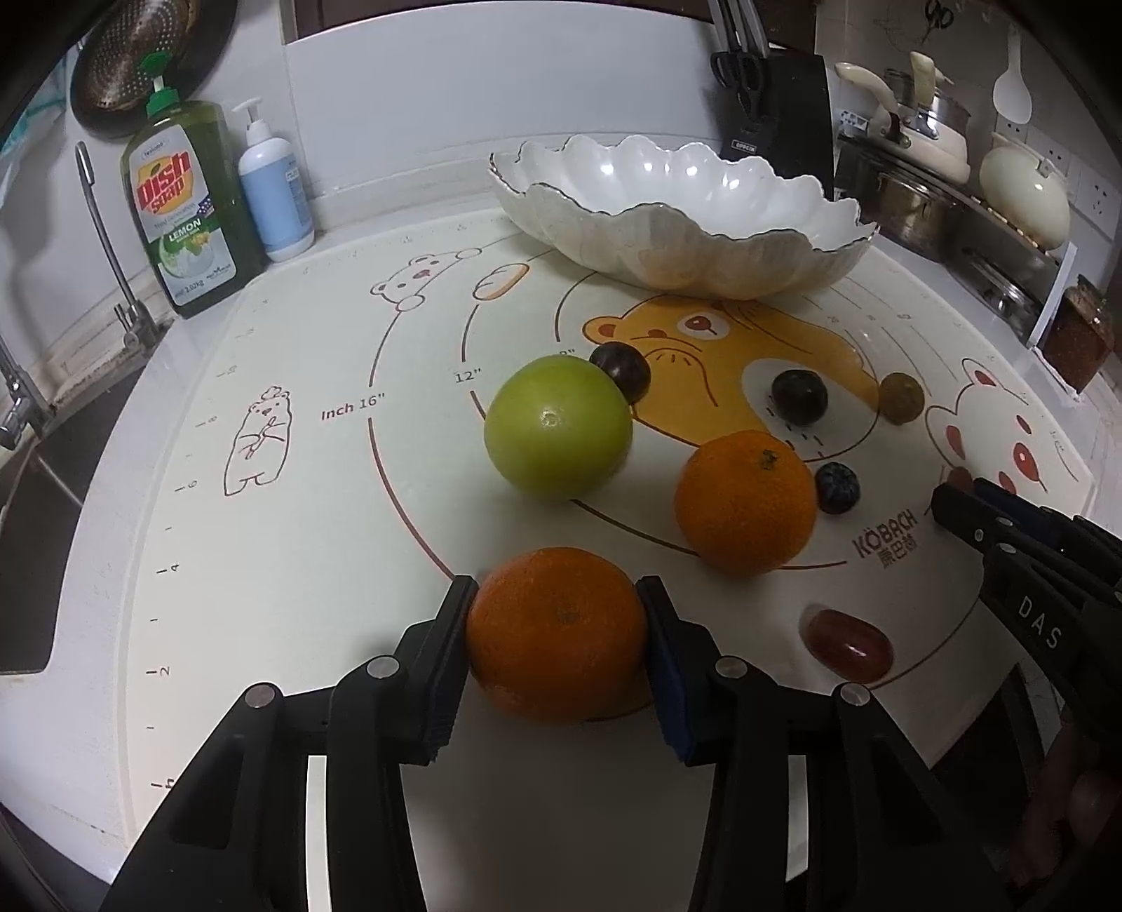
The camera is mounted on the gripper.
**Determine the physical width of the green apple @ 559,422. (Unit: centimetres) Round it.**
5 centimetres

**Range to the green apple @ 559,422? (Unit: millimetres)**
124 millimetres

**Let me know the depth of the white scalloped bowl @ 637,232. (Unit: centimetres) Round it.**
18 centimetres

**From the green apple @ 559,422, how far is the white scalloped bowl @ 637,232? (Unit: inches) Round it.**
5 inches

